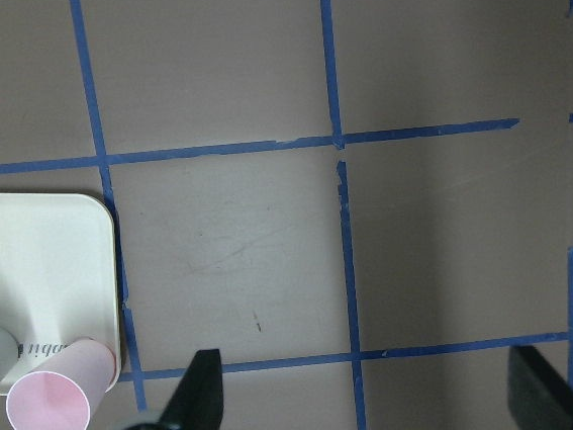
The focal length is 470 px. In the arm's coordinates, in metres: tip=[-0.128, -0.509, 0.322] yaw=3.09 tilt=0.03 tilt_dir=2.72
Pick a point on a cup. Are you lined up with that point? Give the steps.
Cup: at (57, 397)
Where the gripper would land: (331, 205)
Gap right in the image ≈ -0.270 m
Gap up in the image ≈ -0.169 m
Image right, in the arm's axes = (cos(yaw), sin(yaw)) = (cos(3.09), sin(3.09)) = (-0.999, 0.052)
Image up, in the arm's axes = (-sin(yaw), cos(yaw)) = (-0.052, -0.999)
Move = gap right · image right + gap up · image up = -0.270 · (-0.999, 0.052) + (-0.169) · (-0.052, -0.999) = (0.279, 0.155) m
Goal = tip + move = (-0.128, -0.509) + (0.279, 0.155) = (0.151, -0.354) m
Distance to move = √(0.279² + 0.155²) = 0.319 m
Lined up (within 0.02 m)? 0.319 ≥ 0.02, so no
